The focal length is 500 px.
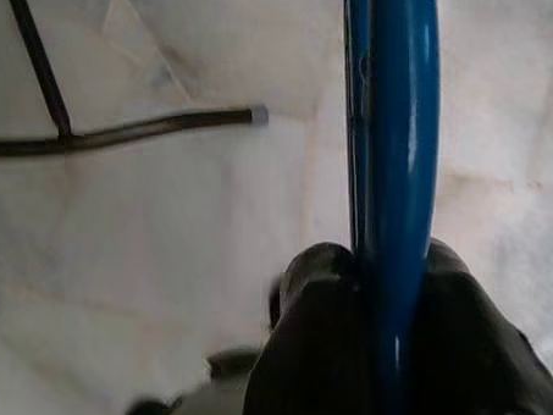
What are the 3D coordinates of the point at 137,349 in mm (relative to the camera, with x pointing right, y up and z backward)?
(-178, -183, -641)

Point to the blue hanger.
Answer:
(396, 104)

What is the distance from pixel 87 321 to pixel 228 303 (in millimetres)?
191

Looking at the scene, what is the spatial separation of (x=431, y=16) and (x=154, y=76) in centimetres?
65.1

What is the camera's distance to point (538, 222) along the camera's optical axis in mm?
585

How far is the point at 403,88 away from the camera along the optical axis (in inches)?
2.44

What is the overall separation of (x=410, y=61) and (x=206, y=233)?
0.591m

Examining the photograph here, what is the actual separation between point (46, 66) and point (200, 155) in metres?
0.203

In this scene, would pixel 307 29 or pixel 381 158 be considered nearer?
pixel 381 158

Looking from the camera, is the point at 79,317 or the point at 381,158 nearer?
the point at 381,158

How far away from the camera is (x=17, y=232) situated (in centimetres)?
68.6

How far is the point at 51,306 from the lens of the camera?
0.663 m

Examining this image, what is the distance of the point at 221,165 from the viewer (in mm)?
647

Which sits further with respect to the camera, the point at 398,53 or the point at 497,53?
the point at 497,53

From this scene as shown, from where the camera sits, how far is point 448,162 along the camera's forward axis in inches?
23.85

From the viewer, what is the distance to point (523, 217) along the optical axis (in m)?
0.588

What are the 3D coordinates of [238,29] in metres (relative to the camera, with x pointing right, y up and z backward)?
(-0.049, 0.235, -0.654)

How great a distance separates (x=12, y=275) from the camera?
0.677 metres
